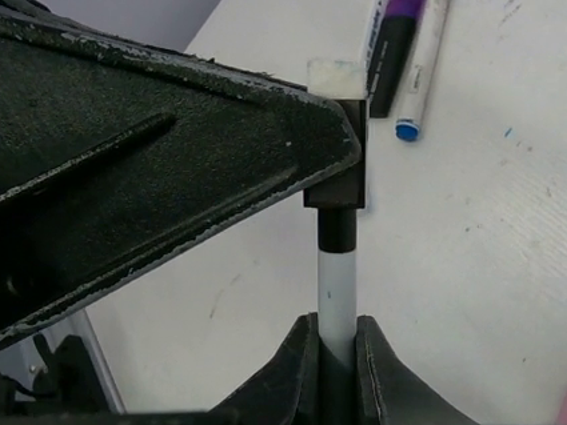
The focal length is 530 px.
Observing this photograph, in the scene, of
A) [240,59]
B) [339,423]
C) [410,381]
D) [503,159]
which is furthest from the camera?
[240,59]

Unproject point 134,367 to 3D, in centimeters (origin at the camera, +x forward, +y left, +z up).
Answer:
(45.1, 12.5, -13.1)

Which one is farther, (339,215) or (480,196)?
(480,196)

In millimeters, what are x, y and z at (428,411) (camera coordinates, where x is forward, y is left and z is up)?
(77, -22, -31)

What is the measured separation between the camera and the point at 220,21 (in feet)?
1.77

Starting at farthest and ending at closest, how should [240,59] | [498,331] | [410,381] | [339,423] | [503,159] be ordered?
[240,59]
[503,159]
[498,331]
[339,423]
[410,381]

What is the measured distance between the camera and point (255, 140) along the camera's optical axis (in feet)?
0.33

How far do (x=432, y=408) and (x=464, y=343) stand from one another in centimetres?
21.8

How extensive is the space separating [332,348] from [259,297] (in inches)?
10.78

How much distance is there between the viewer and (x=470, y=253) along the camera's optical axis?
294mm

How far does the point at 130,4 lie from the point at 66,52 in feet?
1.65

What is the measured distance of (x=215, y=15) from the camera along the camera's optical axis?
0.55 meters

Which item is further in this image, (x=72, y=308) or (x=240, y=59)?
(x=240, y=59)

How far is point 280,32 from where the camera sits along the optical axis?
0.47 metres

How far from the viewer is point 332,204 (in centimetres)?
10.7

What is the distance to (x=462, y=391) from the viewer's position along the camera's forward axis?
0.27 meters

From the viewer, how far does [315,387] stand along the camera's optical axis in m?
0.09

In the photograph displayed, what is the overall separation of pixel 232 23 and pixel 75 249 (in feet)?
1.51

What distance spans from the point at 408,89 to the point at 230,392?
0.803ft

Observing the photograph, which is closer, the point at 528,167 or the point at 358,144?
the point at 358,144

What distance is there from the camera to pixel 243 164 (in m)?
0.10

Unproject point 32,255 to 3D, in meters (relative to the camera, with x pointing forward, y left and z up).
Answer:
(0.108, 0.049, -0.009)
